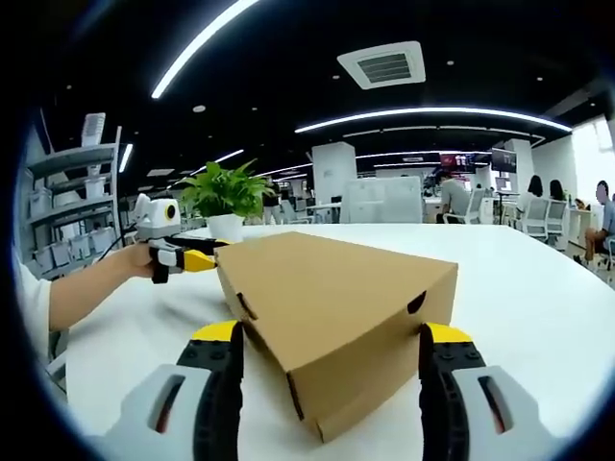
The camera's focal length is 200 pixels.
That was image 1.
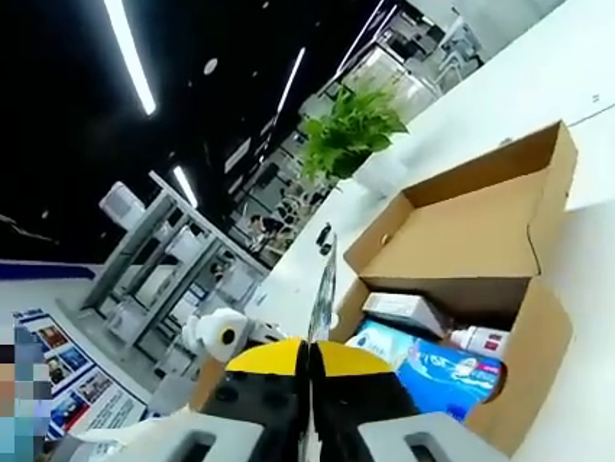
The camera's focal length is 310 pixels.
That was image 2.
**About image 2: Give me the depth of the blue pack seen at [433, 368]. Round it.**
0.23 m.

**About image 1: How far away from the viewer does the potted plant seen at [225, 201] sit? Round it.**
0.63 m.

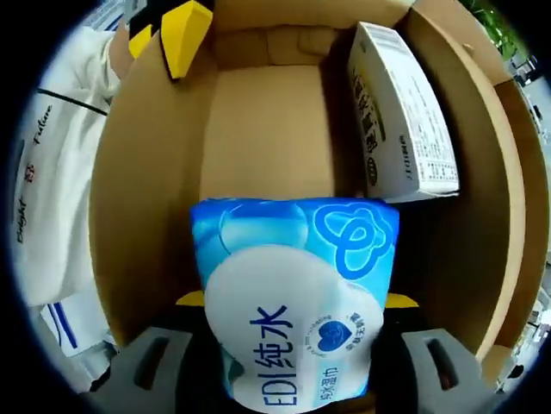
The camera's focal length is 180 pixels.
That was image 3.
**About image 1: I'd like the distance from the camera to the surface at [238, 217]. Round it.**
0.72 m.

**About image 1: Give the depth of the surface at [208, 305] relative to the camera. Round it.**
0.29 m.

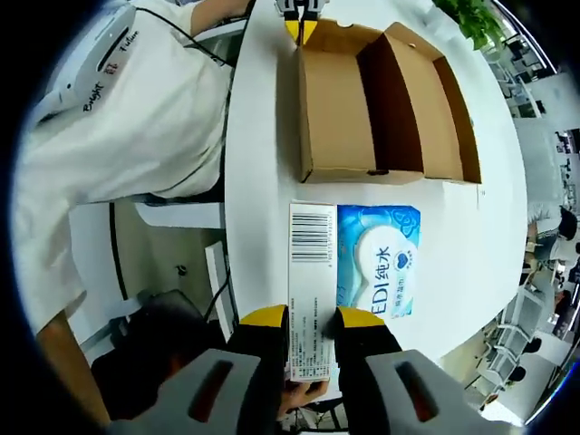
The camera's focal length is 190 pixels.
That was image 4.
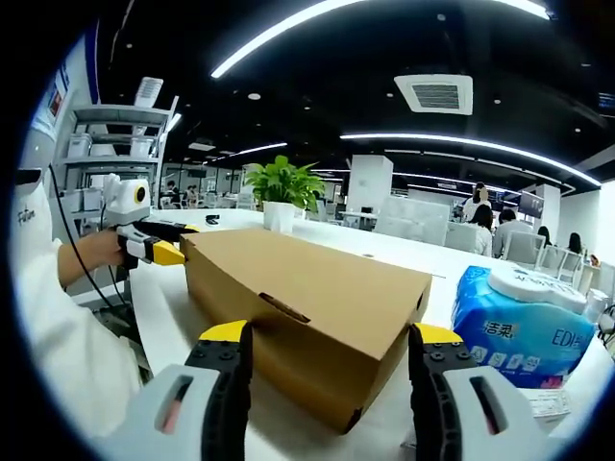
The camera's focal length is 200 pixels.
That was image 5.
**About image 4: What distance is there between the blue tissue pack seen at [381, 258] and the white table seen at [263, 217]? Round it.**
0.17 m.

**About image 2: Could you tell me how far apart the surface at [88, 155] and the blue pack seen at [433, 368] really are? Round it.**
3.11 m.

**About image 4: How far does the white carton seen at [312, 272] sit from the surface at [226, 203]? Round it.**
0.21 m.

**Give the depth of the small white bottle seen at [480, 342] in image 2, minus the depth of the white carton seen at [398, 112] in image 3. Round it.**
0.17 m.

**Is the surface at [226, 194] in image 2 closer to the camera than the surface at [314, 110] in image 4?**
No.

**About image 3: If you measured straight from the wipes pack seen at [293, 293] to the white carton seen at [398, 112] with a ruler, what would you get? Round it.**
0.09 m.

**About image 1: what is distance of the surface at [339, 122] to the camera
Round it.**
4.00 m.

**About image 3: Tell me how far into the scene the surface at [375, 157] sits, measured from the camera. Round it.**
0.10 m.

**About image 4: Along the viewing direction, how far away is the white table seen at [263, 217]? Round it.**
0.28 m.

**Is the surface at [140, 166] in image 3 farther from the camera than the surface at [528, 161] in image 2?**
No.

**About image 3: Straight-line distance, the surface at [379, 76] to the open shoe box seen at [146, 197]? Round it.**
0.14 m.

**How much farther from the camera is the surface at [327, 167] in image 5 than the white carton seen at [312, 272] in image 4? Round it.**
5.35 m.

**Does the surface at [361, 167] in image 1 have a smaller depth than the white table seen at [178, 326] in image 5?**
No.

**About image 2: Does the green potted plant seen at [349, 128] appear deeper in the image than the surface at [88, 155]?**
No.

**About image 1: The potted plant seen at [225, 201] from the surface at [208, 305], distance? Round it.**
0.44 m.

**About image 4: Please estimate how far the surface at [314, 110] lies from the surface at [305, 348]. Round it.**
0.31 m.

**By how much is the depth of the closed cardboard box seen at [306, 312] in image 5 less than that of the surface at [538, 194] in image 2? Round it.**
0.11 m.

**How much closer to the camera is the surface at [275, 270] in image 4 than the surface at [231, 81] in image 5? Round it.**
1.97 m.

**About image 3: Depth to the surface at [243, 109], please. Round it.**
0.12 m.

